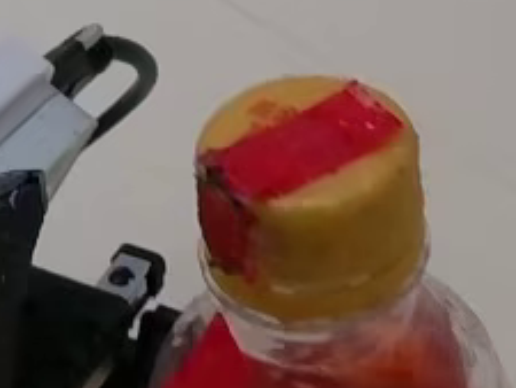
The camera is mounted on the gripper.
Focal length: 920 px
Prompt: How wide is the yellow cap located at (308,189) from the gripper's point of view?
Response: 0.027 m

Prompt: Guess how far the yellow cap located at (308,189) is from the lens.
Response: 0.105 m

